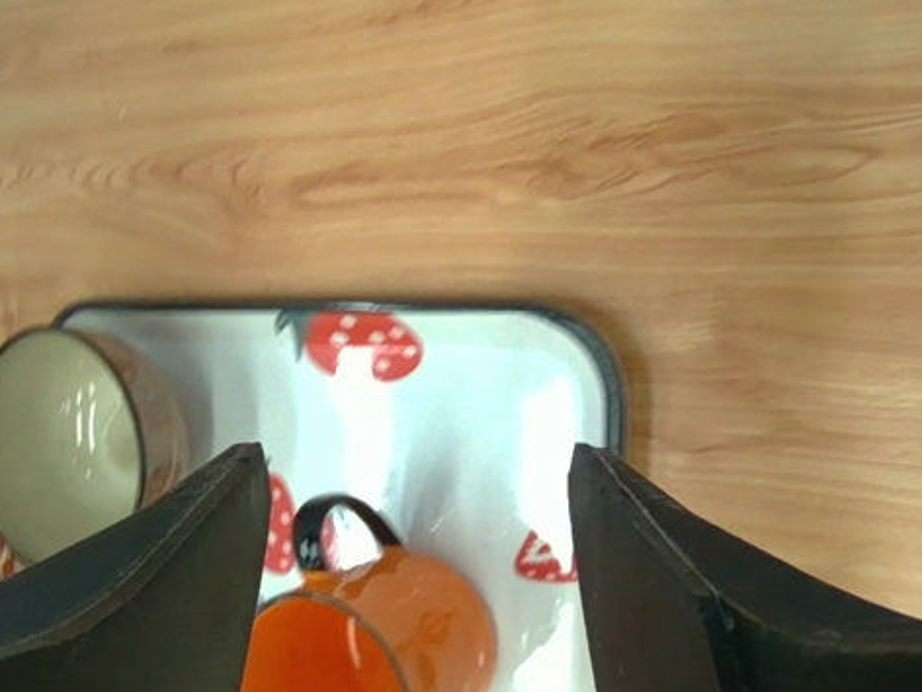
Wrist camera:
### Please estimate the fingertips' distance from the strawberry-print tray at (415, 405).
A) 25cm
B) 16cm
A

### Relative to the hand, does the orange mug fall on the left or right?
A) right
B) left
B

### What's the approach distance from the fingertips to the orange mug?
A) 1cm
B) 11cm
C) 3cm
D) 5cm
D

